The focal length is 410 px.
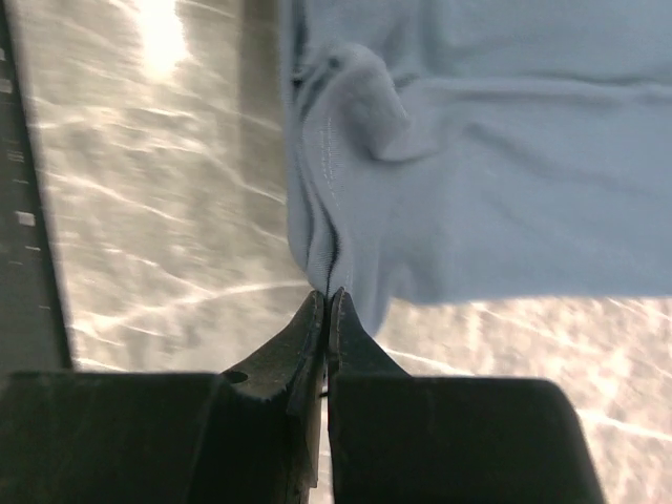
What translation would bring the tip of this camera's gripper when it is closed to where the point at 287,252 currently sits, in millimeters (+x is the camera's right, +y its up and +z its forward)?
(-22, 17, 50)

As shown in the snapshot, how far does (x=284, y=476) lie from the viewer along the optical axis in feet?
0.204

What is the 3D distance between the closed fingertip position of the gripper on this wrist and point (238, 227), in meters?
0.067

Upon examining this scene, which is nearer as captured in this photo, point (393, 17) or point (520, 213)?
point (393, 17)

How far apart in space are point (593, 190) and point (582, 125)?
0.118ft

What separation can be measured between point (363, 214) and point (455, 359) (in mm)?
105

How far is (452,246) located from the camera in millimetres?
213

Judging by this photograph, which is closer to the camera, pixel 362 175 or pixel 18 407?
pixel 18 407

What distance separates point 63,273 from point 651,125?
0.975ft

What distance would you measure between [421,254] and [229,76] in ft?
0.401

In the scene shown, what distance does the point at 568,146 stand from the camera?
20.8 centimetres

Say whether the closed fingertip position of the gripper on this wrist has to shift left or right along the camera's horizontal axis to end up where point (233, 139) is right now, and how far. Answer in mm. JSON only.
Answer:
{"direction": "left", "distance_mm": 43}

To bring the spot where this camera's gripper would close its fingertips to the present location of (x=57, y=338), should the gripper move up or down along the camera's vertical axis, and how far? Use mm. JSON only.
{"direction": "down", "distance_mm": 23}

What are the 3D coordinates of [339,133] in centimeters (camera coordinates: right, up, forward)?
(-0.2, 5.1, 18.2)

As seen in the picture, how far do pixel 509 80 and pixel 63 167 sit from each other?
0.660ft

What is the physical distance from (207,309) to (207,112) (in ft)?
0.302

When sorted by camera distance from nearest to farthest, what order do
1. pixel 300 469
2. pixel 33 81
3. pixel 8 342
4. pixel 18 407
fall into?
pixel 18 407
pixel 300 469
pixel 33 81
pixel 8 342

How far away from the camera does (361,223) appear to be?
0.199 meters

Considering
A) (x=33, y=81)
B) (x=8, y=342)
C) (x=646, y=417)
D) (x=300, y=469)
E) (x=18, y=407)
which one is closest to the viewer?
(x=18, y=407)

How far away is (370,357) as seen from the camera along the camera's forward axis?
0.087 meters

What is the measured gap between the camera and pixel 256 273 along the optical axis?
0.200 metres

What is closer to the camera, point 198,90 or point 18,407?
point 18,407

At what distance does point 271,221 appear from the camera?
19.3 centimetres

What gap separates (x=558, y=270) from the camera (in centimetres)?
22.8

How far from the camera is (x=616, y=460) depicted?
293 millimetres

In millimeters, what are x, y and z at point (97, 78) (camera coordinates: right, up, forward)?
(-98, 68, 162)

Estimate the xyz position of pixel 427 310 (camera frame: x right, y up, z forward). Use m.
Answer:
(0.045, -0.033, 0.224)
